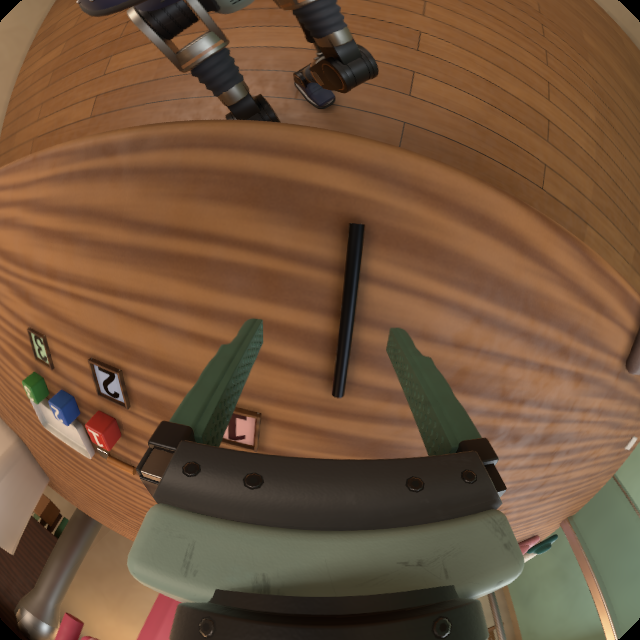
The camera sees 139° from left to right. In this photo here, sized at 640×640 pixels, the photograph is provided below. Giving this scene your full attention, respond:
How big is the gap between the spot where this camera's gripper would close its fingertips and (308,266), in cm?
6.2

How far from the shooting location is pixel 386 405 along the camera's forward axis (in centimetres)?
24.9

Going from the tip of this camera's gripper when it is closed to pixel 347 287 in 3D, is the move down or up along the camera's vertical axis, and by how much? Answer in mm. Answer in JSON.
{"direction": "up", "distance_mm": 34}

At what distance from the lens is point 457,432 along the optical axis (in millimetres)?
78

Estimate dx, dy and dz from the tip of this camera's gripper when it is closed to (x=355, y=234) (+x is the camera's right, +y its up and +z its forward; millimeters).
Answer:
(21, 70, 12)

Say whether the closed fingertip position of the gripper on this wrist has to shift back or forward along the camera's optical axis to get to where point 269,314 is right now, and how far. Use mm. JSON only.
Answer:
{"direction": "forward", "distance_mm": 49}

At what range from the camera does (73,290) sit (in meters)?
0.214

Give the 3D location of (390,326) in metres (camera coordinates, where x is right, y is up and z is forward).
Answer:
(0.060, -0.005, 0.217)

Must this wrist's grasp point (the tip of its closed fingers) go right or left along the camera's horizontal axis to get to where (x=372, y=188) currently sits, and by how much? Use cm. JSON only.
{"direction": "right", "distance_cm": 3.5}

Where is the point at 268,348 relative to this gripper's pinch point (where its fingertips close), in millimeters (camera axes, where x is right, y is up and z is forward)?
(-49, -15, 61)

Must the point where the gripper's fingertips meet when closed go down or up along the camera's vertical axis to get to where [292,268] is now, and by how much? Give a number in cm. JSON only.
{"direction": "up", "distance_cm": 5.0}

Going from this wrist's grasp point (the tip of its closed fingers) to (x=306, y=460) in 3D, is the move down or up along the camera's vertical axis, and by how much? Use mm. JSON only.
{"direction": "down", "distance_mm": 24}

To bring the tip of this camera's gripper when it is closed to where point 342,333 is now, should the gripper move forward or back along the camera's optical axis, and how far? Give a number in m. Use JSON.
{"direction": "forward", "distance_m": 0.041}

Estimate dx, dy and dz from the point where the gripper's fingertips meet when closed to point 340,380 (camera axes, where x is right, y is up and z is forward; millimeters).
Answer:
(14, -43, 57)

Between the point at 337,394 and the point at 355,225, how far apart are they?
0.474 feet

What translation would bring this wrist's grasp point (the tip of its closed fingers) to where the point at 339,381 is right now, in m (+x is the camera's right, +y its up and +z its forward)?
(0.013, -0.044, 0.057)

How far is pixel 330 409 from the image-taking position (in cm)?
25.2

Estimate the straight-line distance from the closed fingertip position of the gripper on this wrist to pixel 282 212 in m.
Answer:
0.098
